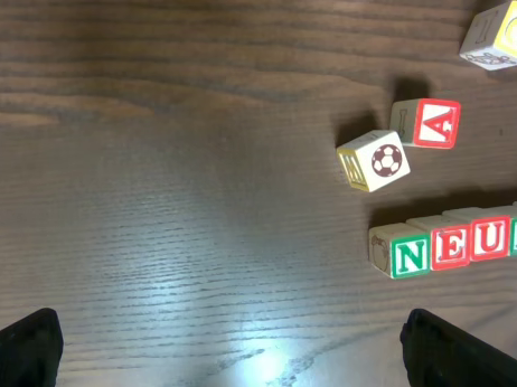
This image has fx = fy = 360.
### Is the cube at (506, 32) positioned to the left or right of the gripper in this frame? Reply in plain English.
In this image, the cube at (506, 32) sits on the gripper's right.

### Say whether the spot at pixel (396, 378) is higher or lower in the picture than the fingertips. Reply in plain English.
In the picture, the spot at pixel (396, 378) appears lower than the fingertips.

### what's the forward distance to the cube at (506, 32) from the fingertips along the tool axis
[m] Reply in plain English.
Depth-wise, along the approach, the cube at (506, 32) lies in front of the fingers by 0.181 m.

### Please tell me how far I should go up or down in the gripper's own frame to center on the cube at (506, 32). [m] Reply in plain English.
In the gripper's frame, the vertical correction needed to align with the cube at (506, 32) is 0.068 m up.

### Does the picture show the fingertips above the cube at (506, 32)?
No.

